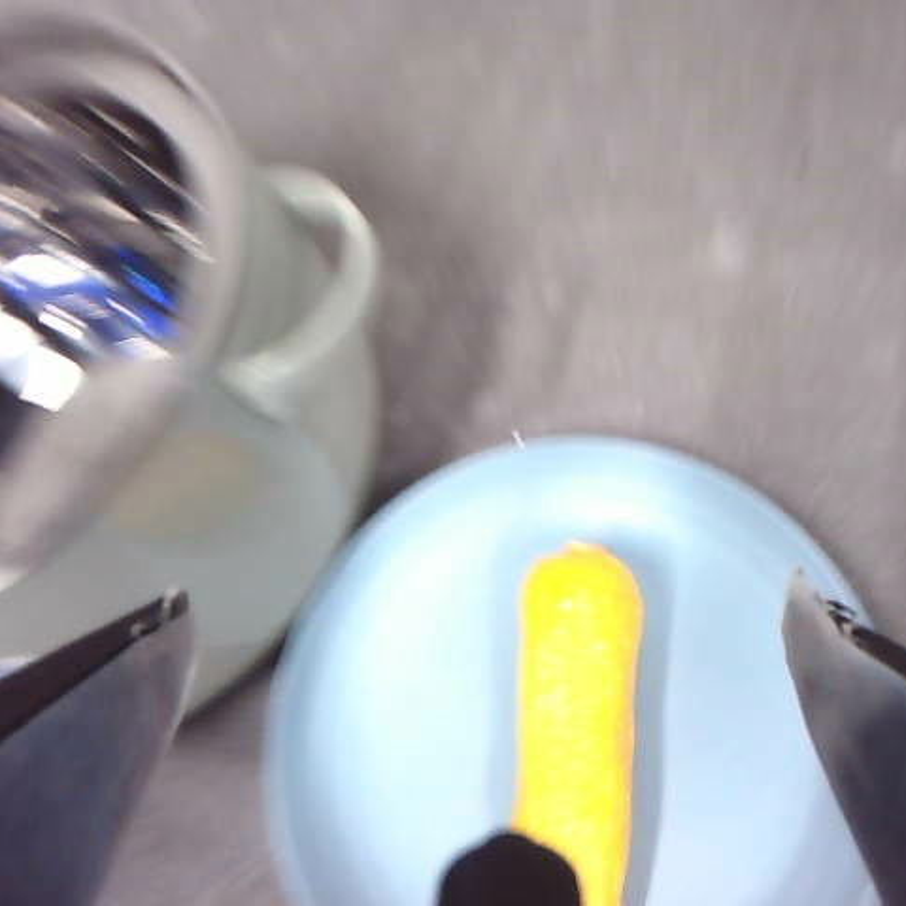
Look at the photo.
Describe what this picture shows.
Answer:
A gripper is positioned over a light blue round dish holding a long yellow-orange object, with a blurry pale green container with a handle beside it on a grey surface.
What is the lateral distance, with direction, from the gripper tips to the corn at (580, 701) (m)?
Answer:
0.026 meters to the right
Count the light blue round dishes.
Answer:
One.
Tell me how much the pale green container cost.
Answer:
I can't tell its price from the photo.
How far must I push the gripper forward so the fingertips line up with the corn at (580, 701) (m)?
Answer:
0.099 meters
